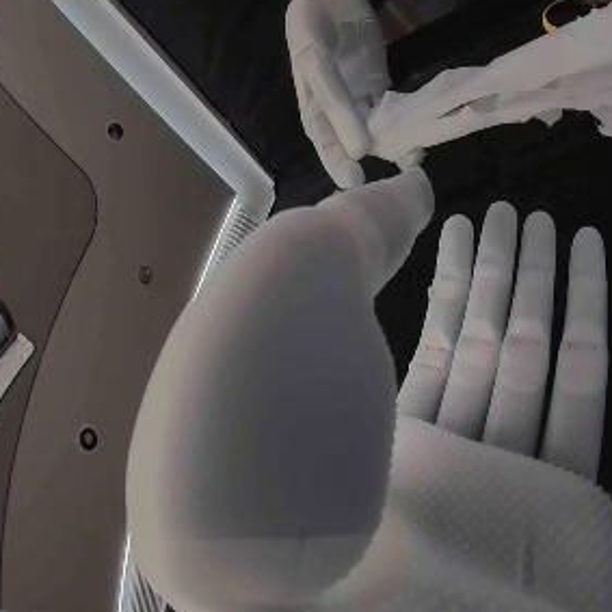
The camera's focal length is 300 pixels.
Operator: Check which of the point at (124, 323) and the point at (180, 100) is farther from the camera.
Robot: the point at (180, 100)
Operator: Work out how far the point at (128, 414) is from the point at (180, 100). (Unit: meters) No need to be exact.
Robot: approx. 1.21 metres
Operator: How far does the point at (180, 277) sit from the point at (407, 40) (meters)? No need to be exact.
Robot: approx. 1.27 metres
Operator: depth of the point at (440, 40)
(Unit: meters) No need to be exact.
Robot: approx. 0.86 metres
Operator: Measure the point at (440, 40) to the point at (124, 323), straight line. (Unit: meters) No need to be exact.
Robot: approx. 1.56 metres
Operator: Find how much deeper the point at (187, 109) is than the point at (407, 40) in this image. (Unit: meters) No need to be exact.
Robot: approx. 0.45 metres
Operator: Depth to the point at (128, 414), please. (Unit: meters) No need to be exact.
Robot: approx. 1.11 metres
Operator: Quick sanity check: the point at (180, 277) more than 0.7 metres out from the camera? (Y/N)
Robot: Y
